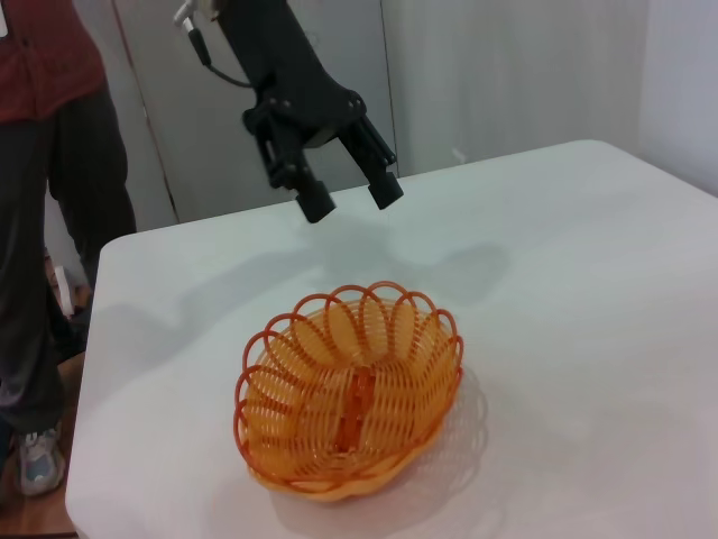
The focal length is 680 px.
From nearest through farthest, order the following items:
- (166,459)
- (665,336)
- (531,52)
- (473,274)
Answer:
(166,459) → (665,336) → (473,274) → (531,52)

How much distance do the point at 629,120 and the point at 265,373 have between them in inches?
26.01

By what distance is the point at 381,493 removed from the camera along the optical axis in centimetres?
40.1

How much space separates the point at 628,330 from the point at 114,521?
14.94 inches

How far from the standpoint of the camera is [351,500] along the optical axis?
39.7 cm

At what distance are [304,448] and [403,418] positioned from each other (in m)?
0.06

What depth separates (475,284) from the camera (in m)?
0.59

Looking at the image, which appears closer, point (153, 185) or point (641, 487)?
point (641, 487)

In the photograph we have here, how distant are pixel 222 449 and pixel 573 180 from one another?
513 mm

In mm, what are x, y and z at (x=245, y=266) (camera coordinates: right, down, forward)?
(-117, -5, 656)

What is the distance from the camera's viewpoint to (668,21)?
0.78 m

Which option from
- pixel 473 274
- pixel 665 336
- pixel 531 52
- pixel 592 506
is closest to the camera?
pixel 592 506

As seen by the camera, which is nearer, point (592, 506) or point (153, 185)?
point (592, 506)

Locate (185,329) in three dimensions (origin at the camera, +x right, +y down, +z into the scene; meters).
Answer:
(-0.150, 0.048, 0.568)

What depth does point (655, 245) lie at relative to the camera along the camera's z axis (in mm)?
629

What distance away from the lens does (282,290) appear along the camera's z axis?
2.003ft

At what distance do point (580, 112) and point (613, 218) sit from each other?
388 millimetres

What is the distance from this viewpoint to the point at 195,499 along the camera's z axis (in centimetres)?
40.8

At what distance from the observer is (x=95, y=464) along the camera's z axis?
44.1 cm

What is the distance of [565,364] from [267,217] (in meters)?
0.39

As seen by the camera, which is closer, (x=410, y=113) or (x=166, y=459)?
(x=166, y=459)

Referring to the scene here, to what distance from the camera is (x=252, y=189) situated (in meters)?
2.08

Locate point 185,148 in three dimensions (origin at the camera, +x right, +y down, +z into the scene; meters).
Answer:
(-0.523, -0.358, 1.979)
